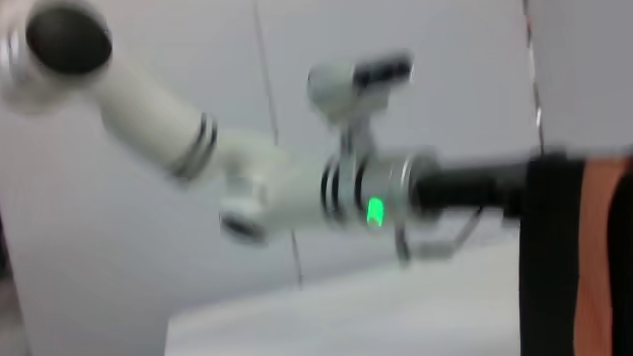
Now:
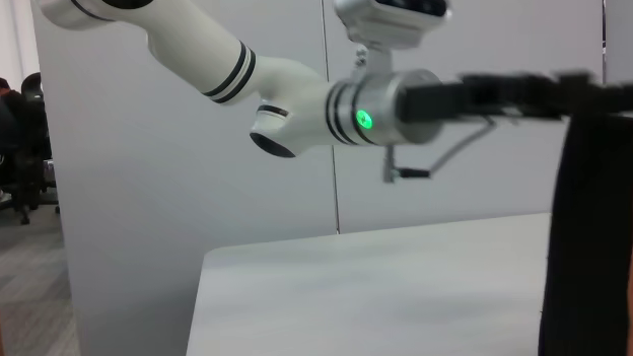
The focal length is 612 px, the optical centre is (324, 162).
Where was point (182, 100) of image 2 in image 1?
[133, 173]
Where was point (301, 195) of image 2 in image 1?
[261, 252]
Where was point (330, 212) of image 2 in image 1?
[291, 266]
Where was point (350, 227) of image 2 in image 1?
[313, 279]
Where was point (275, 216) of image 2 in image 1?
[237, 276]
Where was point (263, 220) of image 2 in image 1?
[225, 282]
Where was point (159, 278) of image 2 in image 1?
[125, 353]
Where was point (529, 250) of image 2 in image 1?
[483, 284]
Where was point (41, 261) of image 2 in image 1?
[4, 341]
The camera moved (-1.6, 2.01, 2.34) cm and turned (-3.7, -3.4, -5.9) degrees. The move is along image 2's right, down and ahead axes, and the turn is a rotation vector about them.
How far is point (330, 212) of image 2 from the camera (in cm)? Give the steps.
Same point in image 1: (291, 266)
Lens distortion: small
With the camera's turn undone = (291, 266) rotated by (3.7, 3.4, 5.9) degrees = (319, 224)
Shift in y = 224 - 212 = 12 px
Pixels from centre = 224 - 162 = 62 px
Depth = (focal length · move down - pixels from centre · move ahead) / shift = (612 · 2.01 - 62 · 2.34) / 12 = (1230.12 - 145.08) / 12 = 1085.04 / 12 = 90.4 cm
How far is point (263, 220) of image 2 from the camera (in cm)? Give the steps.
Same point in image 1: (225, 282)
Lens distortion: small
With the camera's turn undone = (225, 282) rotated by (3.7, 3.4, 5.9) degrees = (253, 232)
Shift in y = 232 - 220 = 12 px
Pixels from centre = 232 - 162 = 70 px
Depth = (focal length · move down - pixels from centre · move ahead) / shift = (612 · 2.01 - 70 · 2.34) / 12 = (1230.12 - 163.8) / 12 = 1066.32 / 12 = 88.9 cm
